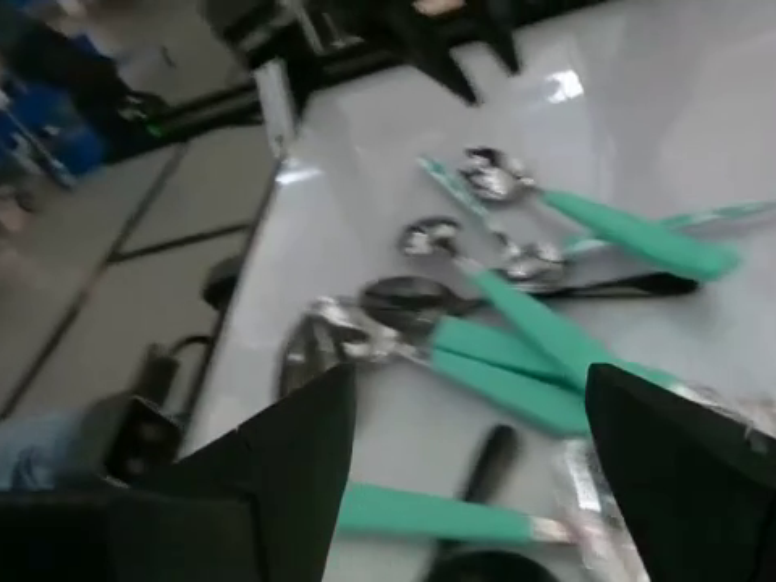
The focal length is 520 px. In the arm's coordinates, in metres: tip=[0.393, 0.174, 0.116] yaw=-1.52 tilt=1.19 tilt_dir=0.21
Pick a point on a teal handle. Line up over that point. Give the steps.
Teal handle: at (390, 511)
Where the gripper would land: (566, 562)
Offset right in the image ≈ -0.061 m
Offset up in the image ≈ 0.021 m
Image right, in the arm's axes = (cos(yaw), sin(yaw)) = (cos(-1.52), sin(-1.52)) = (0.051, -0.999)
Image up, in the arm's axes = (-sin(yaw), cos(yaw)) = (0.999, 0.051)
Move = offset right × image right + offset up × image up = -0.061 × (0.051, -0.999) + 0.021 × (0.999, 0.051) = (0.018, 0.062) m
New position = tip + move = (0.393, 0.174) + (0.018, 0.062) = (0.411, 0.236) m
Length of the move = √(0.018² + 0.062²) = 0.065 m
Already lined up (within 0.02 m)? 0.065 ≥ 0.02, so no
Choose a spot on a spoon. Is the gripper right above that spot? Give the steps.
Spoon: at (408, 301)
Where the gripper would land: (566, 562)
Offset right in the image ≈ -0.054 m
Offset up in the image ≈ 0.131 m
Image right, in the arm's axes = (cos(yaw), sin(yaw)) = (cos(-1.52), sin(-1.52)) = (0.051, -0.999)
Image up, in the arm's axes = (-sin(yaw), cos(yaw)) = (0.999, 0.051)
Move = offset right × image right + offset up × image up = -0.054 × (0.051, -0.999) + 0.131 × (0.999, 0.051) = (0.128, 0.061) m
New position = tip + move = (0.393, 0.174) + (0.128, 0.061) = (0.521, 0.235) m
Length of the move = √(0.128² + 0.061²) = 0.142 m
Lined up (within 0.02 m)? 0.142 ≥ 0.02, so no
